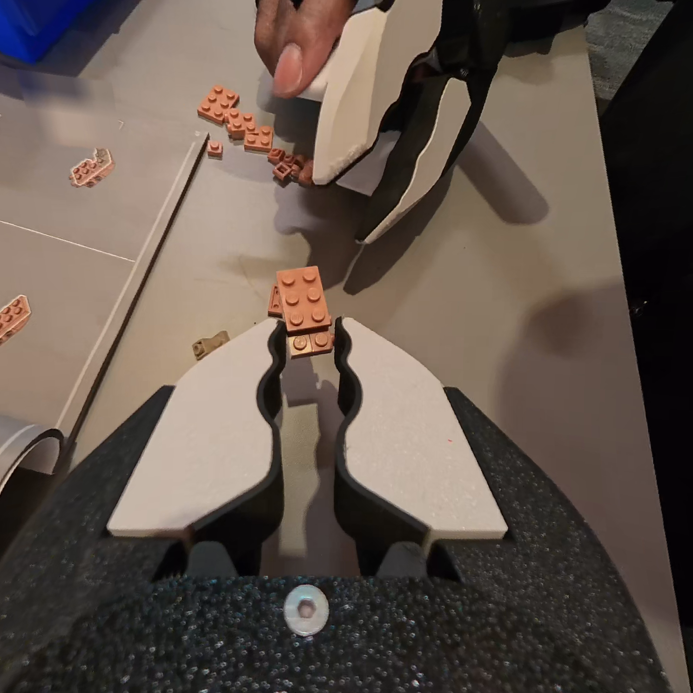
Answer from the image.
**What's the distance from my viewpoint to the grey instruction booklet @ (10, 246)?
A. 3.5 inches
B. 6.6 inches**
B.

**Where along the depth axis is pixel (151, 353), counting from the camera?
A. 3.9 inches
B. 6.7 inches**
B.

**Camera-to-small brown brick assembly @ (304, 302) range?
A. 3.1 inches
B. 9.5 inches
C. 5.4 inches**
C.

